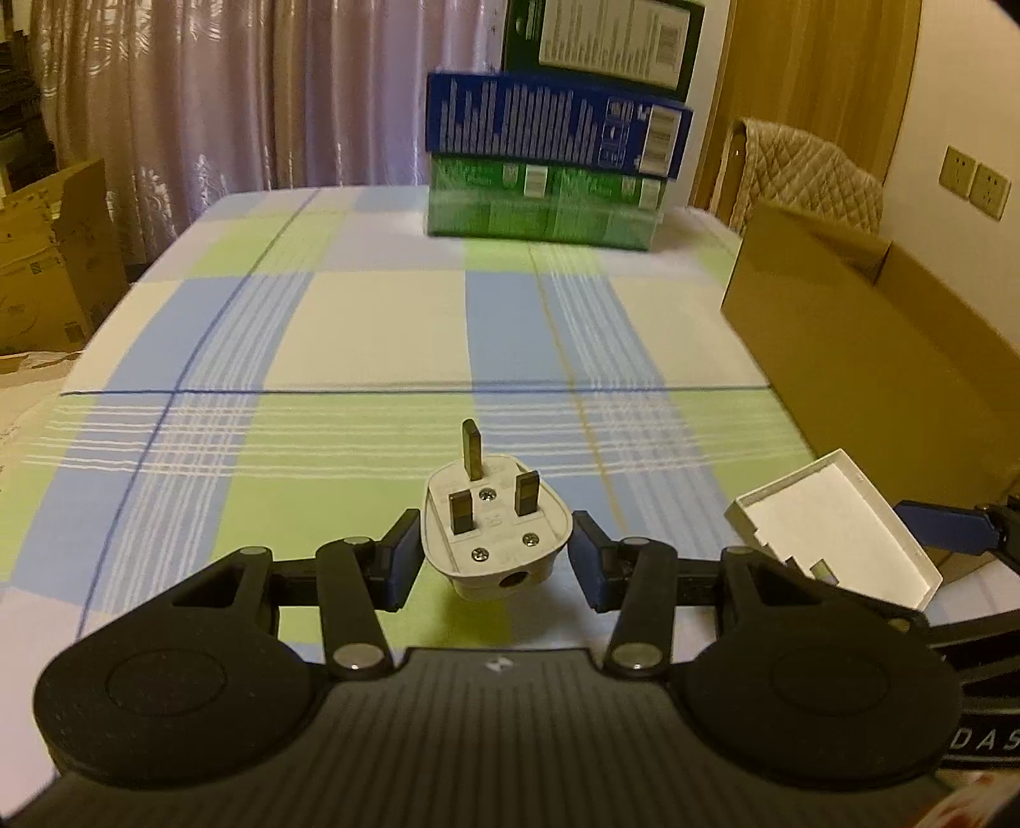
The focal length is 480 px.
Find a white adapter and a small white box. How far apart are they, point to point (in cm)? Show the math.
White adapter: at (494, 524), depth ≈ 14.4 cm
Small white box: at (823, 516), depth ≈ 16.0 cm
Offset across the image ≈ 13.5 cm
Depth offset = 16.0 − 14.4 = 1.6 cm
Straight-line distance = √(offset across the image² + depth offset²) = √(13.5² + 1.6²) = 13.6 cm
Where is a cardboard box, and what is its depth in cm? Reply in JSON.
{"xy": [880, 364], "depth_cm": 23.0}
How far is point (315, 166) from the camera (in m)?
1.26
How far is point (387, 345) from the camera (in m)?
0.35
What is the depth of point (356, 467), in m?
0.26
